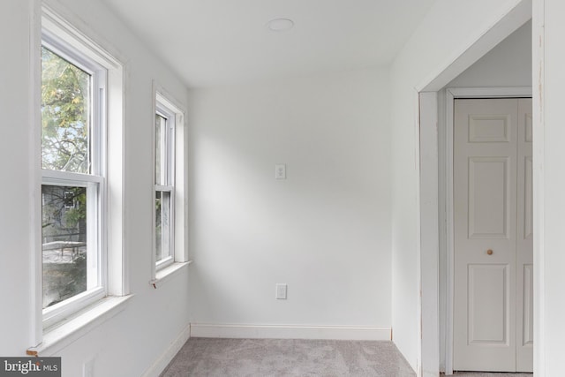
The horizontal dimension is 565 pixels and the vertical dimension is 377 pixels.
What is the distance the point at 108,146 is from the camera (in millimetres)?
1904

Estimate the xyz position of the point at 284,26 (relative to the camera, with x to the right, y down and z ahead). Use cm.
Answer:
(1, -101, 210)

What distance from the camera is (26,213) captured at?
48.1 inches

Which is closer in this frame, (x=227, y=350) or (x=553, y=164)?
(x=553, y=164)

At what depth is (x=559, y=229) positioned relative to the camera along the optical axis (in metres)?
0.99

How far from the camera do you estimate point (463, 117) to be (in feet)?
8.00

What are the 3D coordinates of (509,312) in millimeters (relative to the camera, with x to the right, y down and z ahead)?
(1608, 880, 2383)

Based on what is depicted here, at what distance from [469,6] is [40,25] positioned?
1.81 metres

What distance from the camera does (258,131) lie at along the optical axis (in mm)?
3051

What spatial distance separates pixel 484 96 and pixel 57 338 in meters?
2.86

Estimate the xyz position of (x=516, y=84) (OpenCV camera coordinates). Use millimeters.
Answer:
(1653, -735, 2377)

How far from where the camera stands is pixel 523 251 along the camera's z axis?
2.38 meters

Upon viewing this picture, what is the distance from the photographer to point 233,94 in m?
3.07

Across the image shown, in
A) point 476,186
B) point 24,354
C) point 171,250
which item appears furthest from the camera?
point 171,250

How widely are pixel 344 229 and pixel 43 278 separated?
2.20m

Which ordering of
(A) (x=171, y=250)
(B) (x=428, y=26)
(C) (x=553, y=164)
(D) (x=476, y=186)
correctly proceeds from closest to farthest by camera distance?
(C) (x=553, y=164)
(B) (x=428, y=26)
(D) (x=476, y=186)
(A) (x=171, y=250)

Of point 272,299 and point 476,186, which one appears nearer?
point 476,186

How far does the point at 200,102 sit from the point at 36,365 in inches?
92.1

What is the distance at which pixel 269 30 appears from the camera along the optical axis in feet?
7.04

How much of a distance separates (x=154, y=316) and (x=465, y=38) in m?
2.47

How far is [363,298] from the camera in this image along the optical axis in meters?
2.97

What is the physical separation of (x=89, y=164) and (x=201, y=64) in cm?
120

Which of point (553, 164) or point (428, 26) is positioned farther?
point (428, 26)
